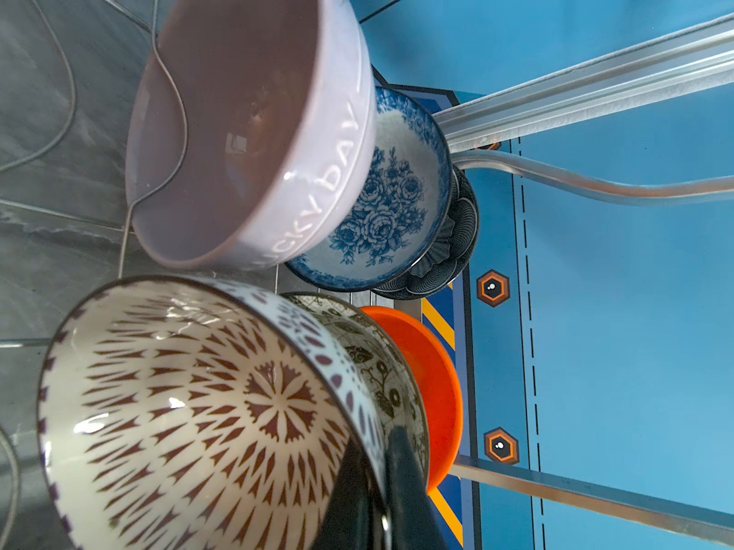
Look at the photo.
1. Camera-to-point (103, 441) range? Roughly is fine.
Somewhere near 114 mm.
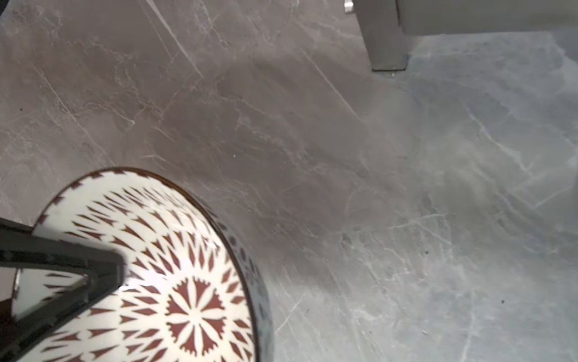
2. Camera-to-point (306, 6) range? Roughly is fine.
Somewhere near 262 mm.
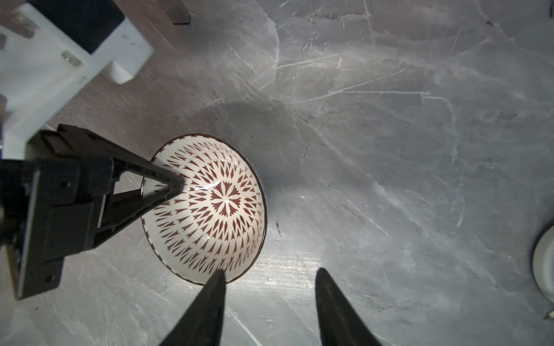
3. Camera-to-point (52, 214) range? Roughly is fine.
Somewhere near 91 mm.
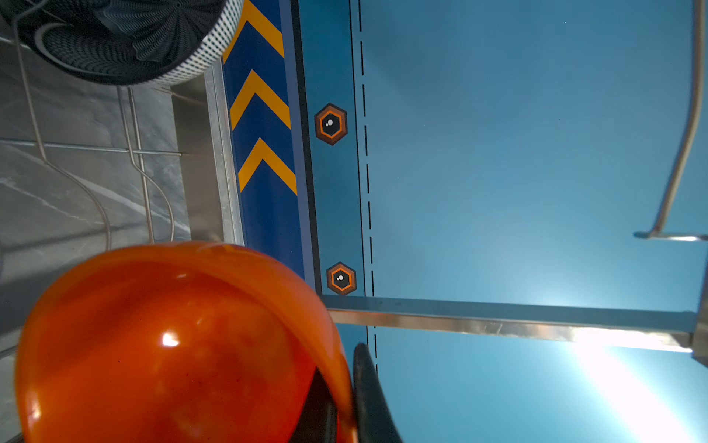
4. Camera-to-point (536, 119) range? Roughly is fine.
Somewhere near 261 mm.
